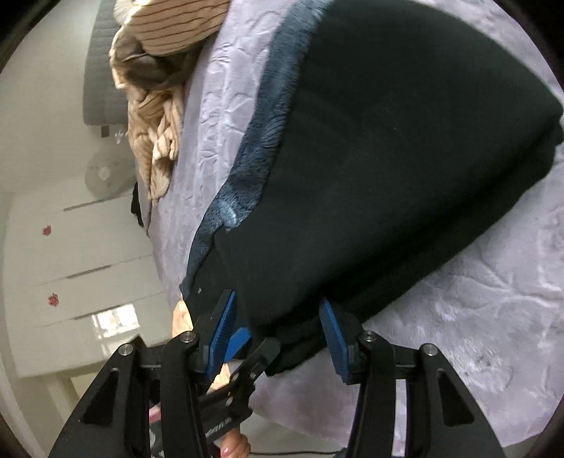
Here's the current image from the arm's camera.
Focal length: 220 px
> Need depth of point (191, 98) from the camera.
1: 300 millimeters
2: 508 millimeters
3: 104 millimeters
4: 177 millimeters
1
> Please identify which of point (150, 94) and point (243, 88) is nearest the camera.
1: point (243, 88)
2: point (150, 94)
1
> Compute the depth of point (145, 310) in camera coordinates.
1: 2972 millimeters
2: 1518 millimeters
2
